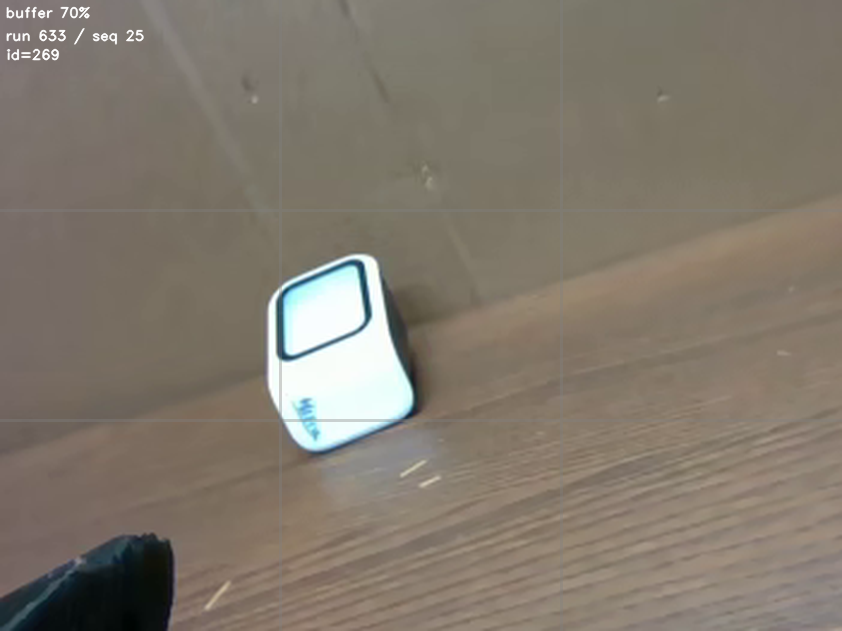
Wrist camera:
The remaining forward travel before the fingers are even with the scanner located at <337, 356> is 38.8cm.
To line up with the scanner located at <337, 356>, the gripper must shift left.
